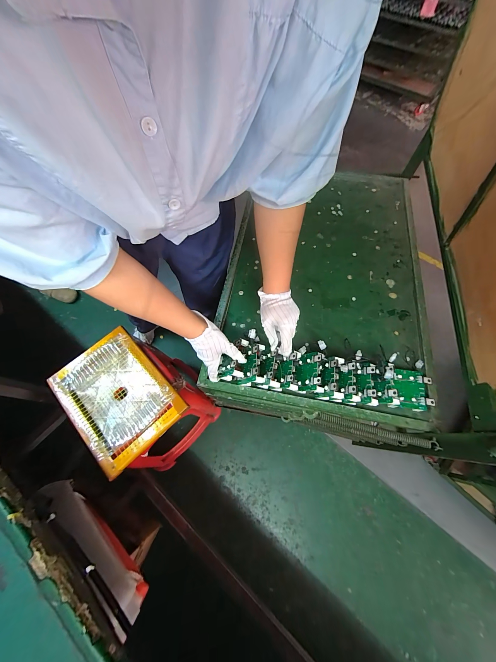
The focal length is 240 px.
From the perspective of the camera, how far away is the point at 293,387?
50.0 cm

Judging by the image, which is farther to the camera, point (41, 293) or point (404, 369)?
point (41, 293)

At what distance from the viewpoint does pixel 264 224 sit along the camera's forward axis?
0.42 metres

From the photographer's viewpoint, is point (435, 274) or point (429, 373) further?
point (435, 274)

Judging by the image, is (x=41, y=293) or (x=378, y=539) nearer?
(x=378, y=539)

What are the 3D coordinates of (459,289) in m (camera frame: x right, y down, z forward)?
(0.454, -0.089, 0.507)

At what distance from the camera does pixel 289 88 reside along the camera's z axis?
0.21 m

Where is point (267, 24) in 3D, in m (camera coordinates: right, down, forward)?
(0.014, -0.218, 0.168)

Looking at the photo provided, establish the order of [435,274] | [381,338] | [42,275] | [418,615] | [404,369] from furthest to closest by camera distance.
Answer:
[435,274] > [418,615] > [381,338] > [404,369] > [42,275]

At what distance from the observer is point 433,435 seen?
511 millimetres

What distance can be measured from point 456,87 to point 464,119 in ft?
0.36

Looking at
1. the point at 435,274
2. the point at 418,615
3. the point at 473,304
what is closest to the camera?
the point at 473,304

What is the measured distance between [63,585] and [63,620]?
3.6cm

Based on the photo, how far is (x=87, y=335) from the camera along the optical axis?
4.089 ft

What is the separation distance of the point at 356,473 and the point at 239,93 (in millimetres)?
1226

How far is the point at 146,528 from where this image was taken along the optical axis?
0.79 metres

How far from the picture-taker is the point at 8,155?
16.3 cm

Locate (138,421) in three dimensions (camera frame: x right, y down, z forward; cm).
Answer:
(-28.9, 23.8, 62.2)

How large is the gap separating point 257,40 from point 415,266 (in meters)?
0.71

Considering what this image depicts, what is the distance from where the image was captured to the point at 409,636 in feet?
2.64

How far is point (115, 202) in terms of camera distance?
22.2 centimetres

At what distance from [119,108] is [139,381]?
2.173ft

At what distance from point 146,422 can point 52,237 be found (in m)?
0.51
